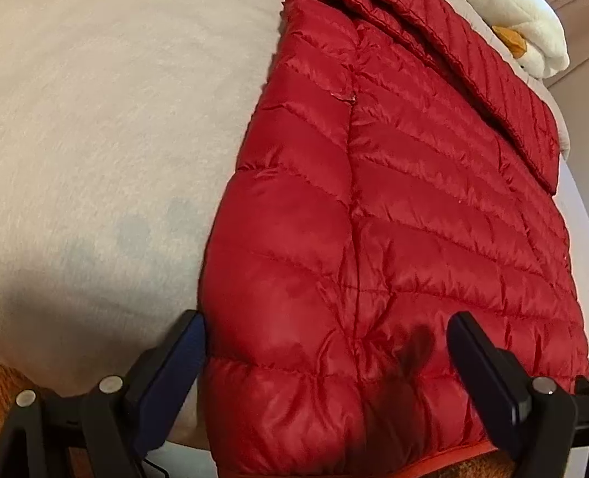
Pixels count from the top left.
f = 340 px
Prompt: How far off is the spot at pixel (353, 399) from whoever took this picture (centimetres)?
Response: Close to 10.9 centimetres.

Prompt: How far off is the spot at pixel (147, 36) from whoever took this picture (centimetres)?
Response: Close to 13.9 centimetres.

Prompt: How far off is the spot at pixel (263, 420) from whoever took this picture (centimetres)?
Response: Close to 9.3 centimetres.

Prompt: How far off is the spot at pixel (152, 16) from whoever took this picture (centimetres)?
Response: Close to 14.5 centimetres.

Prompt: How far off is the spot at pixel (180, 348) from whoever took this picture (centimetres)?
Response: Close to 9.2 centimetres.

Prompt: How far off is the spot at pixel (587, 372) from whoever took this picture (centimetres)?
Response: Close to 23.3 centimetres.

